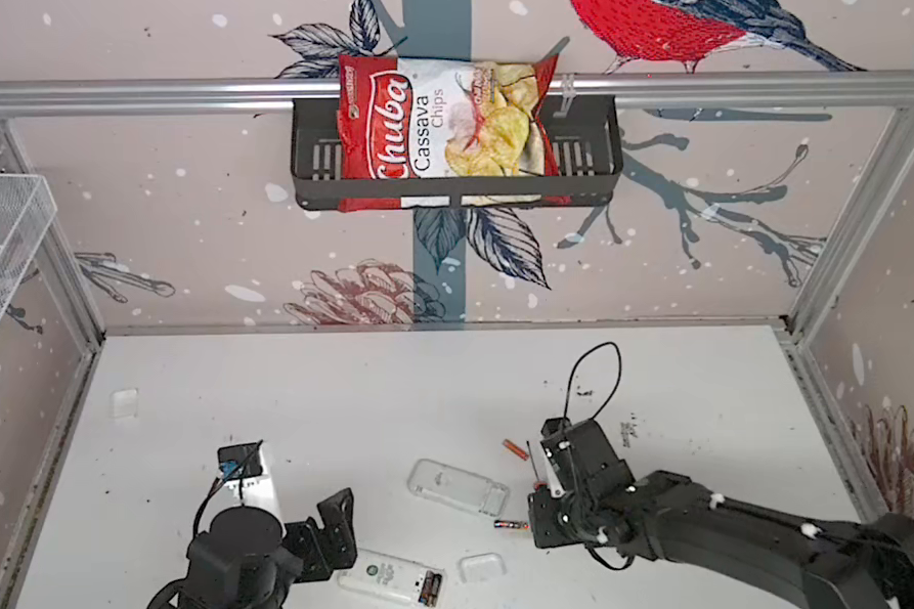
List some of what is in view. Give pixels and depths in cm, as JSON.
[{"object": "black wire basket", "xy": [590, 139], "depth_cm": 96.8}, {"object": "red cassava chips bag", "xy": [399, 119], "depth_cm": 88.4}]
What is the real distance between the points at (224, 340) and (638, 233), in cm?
68.6
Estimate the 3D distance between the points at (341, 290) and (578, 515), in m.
0.612
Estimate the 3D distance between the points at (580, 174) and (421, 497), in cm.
47.5
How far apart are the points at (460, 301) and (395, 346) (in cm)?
13.6
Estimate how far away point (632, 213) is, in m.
1.130
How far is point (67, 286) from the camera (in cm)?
117.1
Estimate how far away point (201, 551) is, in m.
0.559
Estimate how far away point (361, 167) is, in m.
0.897
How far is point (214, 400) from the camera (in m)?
1.138
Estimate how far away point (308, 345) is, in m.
1.251
